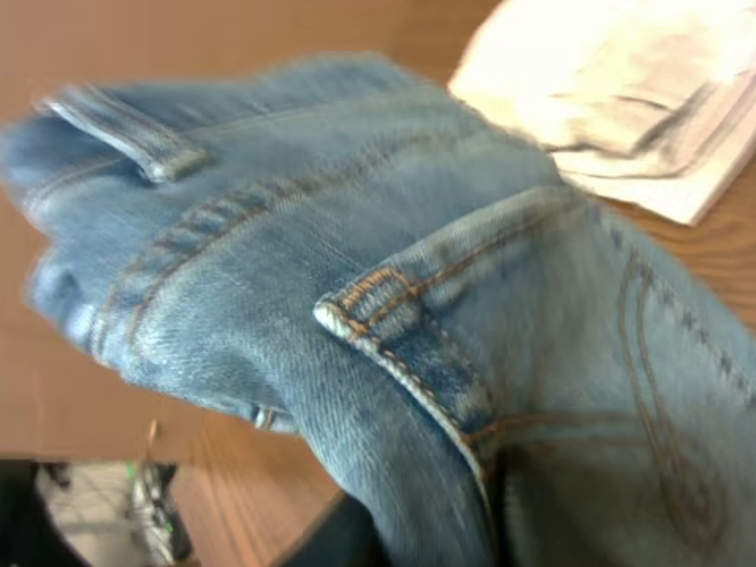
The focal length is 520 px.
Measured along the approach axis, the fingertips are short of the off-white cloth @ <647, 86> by 34.5 cm.
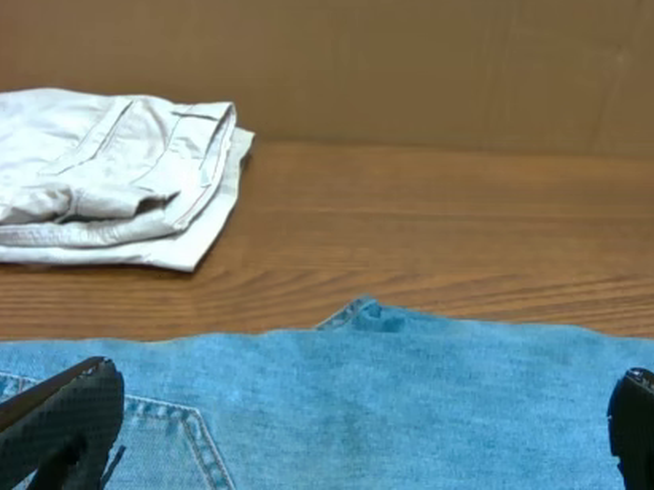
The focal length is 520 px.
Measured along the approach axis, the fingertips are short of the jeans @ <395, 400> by 14.9 cm.
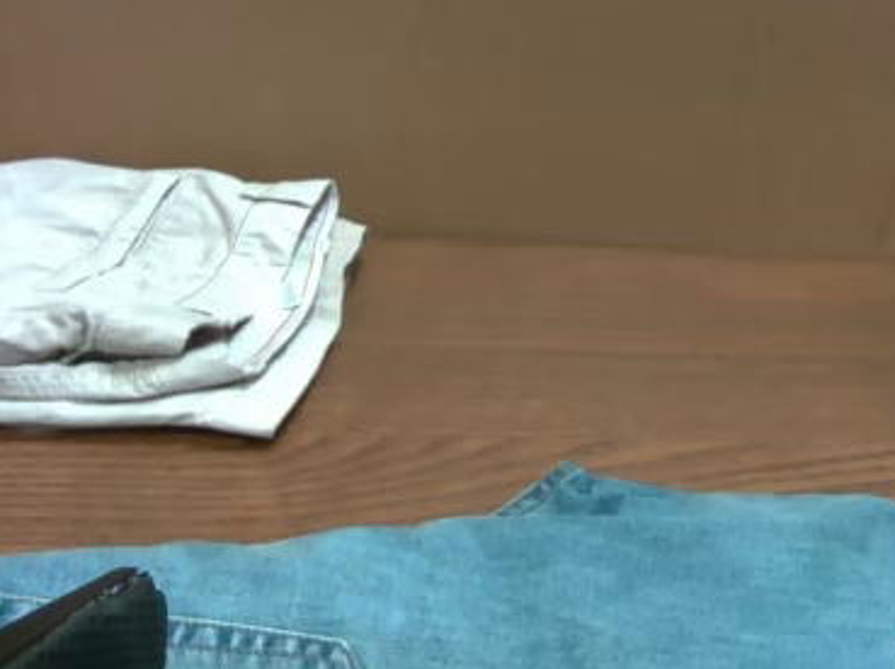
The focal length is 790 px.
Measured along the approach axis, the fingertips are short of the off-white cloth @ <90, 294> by 31.4 cm.
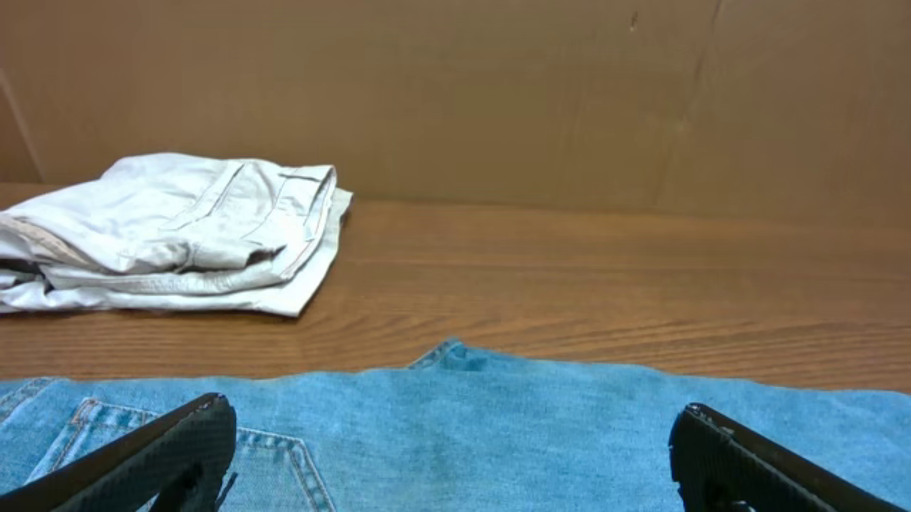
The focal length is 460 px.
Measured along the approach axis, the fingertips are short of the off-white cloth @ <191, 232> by 31.4 cm.
